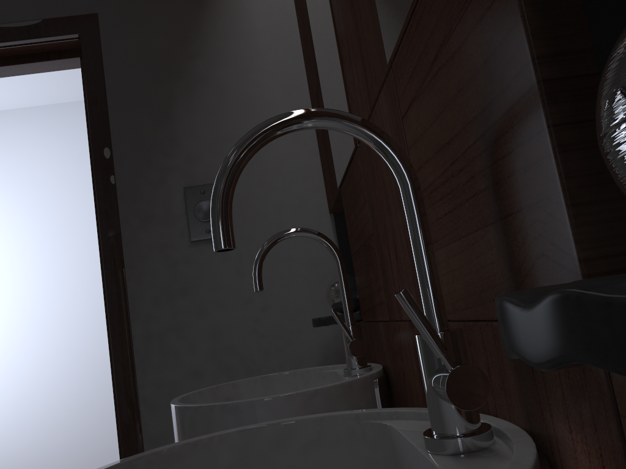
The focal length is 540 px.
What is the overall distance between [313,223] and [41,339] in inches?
85.5

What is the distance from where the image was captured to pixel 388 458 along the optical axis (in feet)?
1.92

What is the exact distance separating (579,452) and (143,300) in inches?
53.3

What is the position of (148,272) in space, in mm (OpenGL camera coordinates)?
(-471, -108, -1550)

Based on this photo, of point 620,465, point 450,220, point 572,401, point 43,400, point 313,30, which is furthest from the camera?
point 43,400

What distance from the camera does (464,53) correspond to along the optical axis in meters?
0.44

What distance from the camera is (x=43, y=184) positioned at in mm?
3164

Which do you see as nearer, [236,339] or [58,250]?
[236,339]

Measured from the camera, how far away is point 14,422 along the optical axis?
2.95 metres

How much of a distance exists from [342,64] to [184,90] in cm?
78

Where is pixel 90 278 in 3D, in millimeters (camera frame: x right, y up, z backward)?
(-1268, -249, -3093)

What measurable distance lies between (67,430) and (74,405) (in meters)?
0.13

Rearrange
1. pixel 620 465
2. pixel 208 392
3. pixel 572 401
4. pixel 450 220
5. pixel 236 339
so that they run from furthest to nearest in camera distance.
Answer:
pixel 236 339 > pixel 208 392 > pixel 450 220 > pixel 572 401 > pixel 620 465

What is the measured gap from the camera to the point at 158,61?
165 centimetres

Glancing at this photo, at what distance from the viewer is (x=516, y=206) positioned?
15.3 inches

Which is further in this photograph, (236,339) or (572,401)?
(236,339)

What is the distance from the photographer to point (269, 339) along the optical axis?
1.54 m

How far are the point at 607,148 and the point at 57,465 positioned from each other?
337cm

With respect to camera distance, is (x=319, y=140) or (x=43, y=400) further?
(x=43, y=400)

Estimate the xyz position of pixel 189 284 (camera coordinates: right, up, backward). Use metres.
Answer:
(-0.35, -0.14, -1.55)

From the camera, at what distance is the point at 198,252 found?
1.57 m

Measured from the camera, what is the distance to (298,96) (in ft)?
5.44

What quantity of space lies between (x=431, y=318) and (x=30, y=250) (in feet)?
10.3
